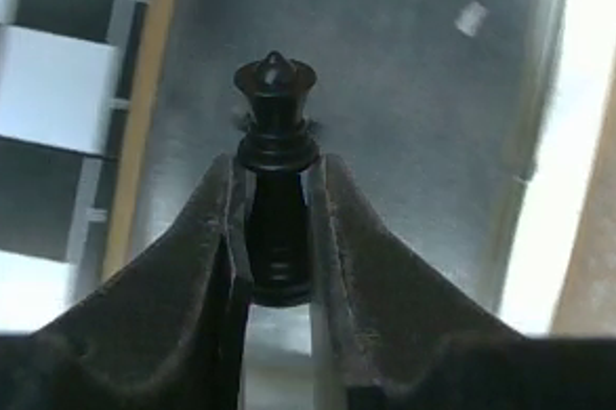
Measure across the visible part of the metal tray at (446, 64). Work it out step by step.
Real size: about 13.2 cm
Endpoints: (155, 4), (605, 97)
Size in the image = sqrt((605 - 155)^2 + (97 - 4)^2) = 460 px
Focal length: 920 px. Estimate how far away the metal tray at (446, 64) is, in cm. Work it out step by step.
Distance = focal length * real size / size in the image = 920 * 13.2 / 460 = 26.4 cm
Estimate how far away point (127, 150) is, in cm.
26.3
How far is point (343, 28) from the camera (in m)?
0.278
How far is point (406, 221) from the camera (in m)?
0.282
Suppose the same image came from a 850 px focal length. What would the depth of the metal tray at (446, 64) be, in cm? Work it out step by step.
Distance = focal length * real size / size in the image = 850 * 13.2 / 460 = 24.4 cm
